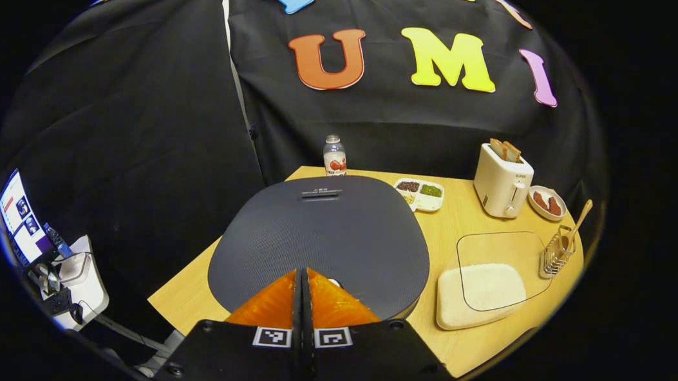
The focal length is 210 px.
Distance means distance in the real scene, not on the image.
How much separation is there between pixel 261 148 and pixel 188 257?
28.17 inches

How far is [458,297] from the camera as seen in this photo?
0.243 m

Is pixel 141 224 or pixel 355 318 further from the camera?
pixel 141 224

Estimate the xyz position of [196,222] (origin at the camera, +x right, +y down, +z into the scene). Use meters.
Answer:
(-0.646, 0.175, 0.771)

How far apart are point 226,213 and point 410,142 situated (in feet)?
2.971

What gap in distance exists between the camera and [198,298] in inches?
10.43

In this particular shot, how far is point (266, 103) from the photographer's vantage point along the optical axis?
0.766m

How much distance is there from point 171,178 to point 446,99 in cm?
109.8

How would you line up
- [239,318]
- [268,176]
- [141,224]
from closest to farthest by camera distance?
[239,318]
[141,224]
[268,176]

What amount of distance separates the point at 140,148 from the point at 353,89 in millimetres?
839

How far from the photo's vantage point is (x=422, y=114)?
63.3 centimetres

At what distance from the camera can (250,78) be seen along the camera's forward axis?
714mm

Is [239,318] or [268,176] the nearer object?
[239,318]

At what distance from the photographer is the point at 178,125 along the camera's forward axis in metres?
0.588

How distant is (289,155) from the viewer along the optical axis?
33.67 inches

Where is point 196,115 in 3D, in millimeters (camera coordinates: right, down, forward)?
(-575, -354, 641)

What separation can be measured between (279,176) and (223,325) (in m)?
0.925

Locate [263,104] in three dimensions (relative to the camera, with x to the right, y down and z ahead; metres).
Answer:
(-0.314, -0.425, 0.774)

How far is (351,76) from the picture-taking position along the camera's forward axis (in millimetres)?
636

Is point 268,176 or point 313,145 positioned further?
point 268,176

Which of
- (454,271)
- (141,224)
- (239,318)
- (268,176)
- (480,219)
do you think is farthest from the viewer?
(268,176)

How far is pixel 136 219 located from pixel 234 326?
870mm

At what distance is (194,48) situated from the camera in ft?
1.601
